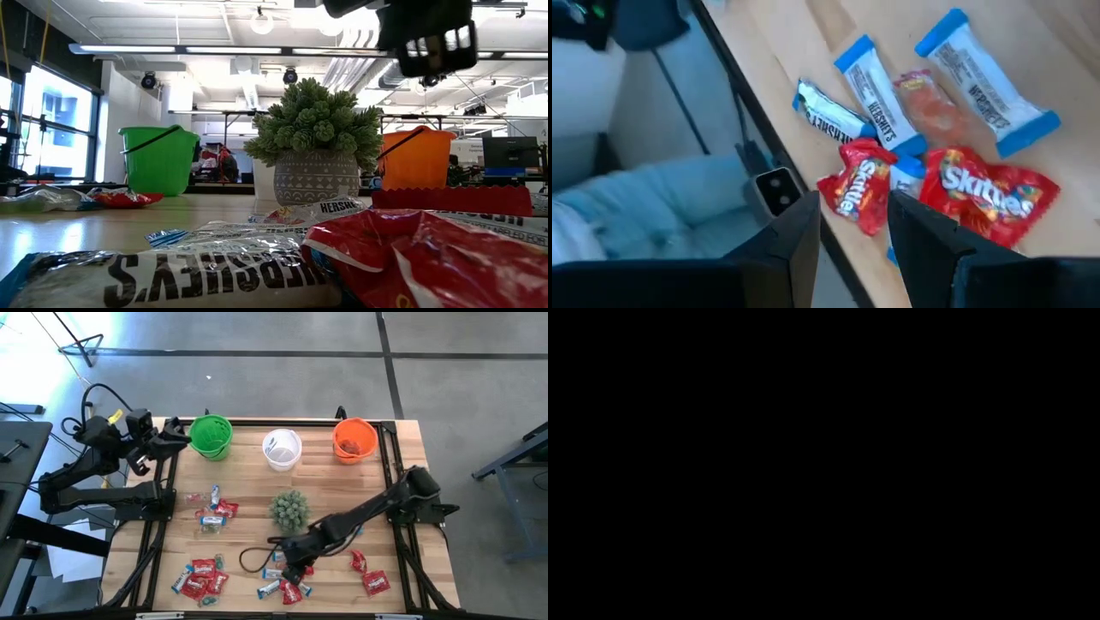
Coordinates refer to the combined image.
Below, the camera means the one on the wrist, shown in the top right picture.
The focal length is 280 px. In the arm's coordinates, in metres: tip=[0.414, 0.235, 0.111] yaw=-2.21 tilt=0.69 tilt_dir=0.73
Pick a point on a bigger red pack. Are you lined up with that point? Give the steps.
Bigger red pack: pixel (993, 194)
Spot straight below the gripper: (938, 158)
Error right in the picture ≈ 0.032 m
Error up in the picture ≈ -0.018 m
Picture right, in the arm's axes = (cos(yaw), sin(yaw)) = (cos(-2.21), sin(-2.21)) = (-0.597, -0.803)
Picture up, in the arm's axes = (-sin(yaw), cos(yaw)) = (0.803, -0.597)
Move = error right × picture right + error up × picture up = 0.032 × (-0.597, -0.803) + (-0.018) × (0.803, -0.597) = (-0.034, -0.015) m
Goal = tip + move = (0.414, 0.235) + (-0.034, -0.015) = (0.380, 0.220) m
Distance to move = √((-0.034)² + (-0.015)²) = 0.037 m
Lined up (within 0.02 m)? 0.037 ≥ 0.02, so no
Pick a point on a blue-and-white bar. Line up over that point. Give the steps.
Blue-and-white bar: pixel (873, 102)
Spot straight below the gripper: (938, 158)
Error right in the picture ≈ -0.055 m
Error up in the picture ≈ 0.034 m
Picture right, in the arm's axes = (cos(yaw), sin(yaw)) = (cos(-2.21), sin(-2.21)) = (-0.597, -0.803)
Picture up, in the arm's axes = (-sin(yaw), cos(yaw)) = (0.803, -0.597)
Move = error right × picture right + error up × picture up = -0.055 × (-0.597, -0.803) + 0.034 × (0.803, -0.597) = (0.060, 0.024) m
Goal = tip + move = (0.414, 0.235) + (0.060, 0.024) = (0.474, 0.259) m
Distance to move = √(0.060² + 0.024²) = 0.065 m
Lined up before the move (within 0.02 m)? 0.065 ≥ 0.02, so no
